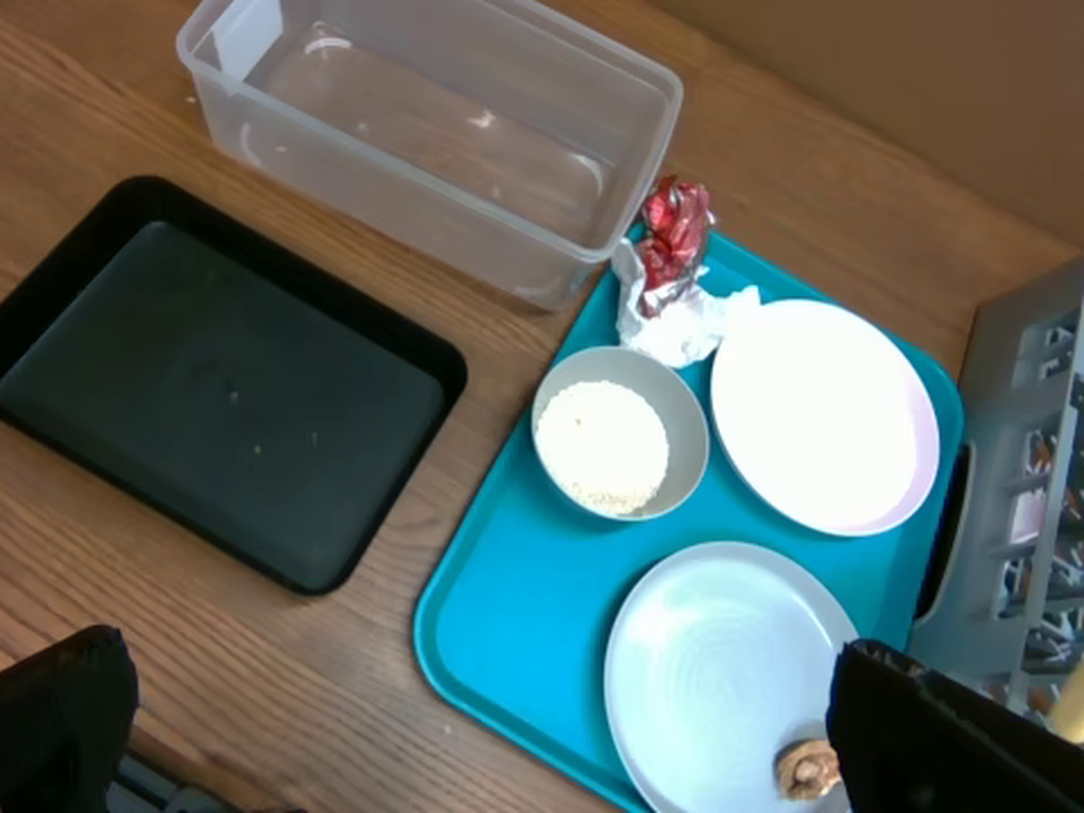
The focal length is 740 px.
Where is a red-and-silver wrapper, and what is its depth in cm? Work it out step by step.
Position in the image: (675, 204)
Endpoints: (637, 244), (702, 253)
Span in pixels = √((702 - 637)² + (253 - 244)²) = 66 px
True span ≈ 4.7 cm
Distance = focal length · true span / span in pixels = 740 · 4.7 / 66 = 52.7 cm
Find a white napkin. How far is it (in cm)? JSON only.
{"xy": [680, 336], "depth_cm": 53.7}
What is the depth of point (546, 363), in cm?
54.2
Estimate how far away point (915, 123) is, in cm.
67.2
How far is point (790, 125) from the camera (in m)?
0.68
